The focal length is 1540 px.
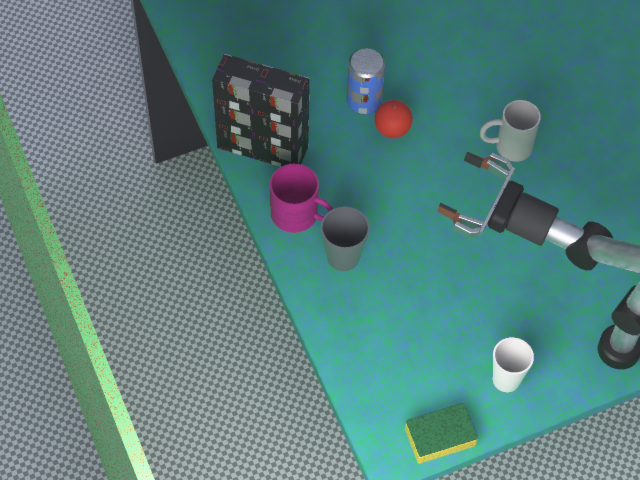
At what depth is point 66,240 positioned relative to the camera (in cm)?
344.7

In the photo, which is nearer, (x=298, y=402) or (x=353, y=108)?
(x=353, y=108)

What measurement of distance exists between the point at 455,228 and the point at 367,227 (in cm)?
16.6

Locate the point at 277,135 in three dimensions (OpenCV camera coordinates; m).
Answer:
(-0.075, -0.184, 2.710)

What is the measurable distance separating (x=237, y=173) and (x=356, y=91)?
10.34 inches

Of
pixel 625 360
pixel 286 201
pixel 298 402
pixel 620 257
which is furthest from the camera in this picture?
pixel 298 402

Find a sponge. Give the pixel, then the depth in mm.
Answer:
(441, 433), 2504 mm

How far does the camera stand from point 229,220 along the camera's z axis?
348.0cm

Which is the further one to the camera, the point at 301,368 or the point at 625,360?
the point at 301,368

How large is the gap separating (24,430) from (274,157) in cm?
88.4

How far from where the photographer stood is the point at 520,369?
2576 millimetres

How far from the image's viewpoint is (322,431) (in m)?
3.23

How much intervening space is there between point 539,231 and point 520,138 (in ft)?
0.93

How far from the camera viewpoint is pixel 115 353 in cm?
331.0

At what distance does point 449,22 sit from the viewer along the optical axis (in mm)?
2967

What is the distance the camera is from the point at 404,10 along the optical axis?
298.0cm

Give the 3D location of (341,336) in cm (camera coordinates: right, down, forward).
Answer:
(3.7, 16.5, 262.8)

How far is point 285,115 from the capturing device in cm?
264.8
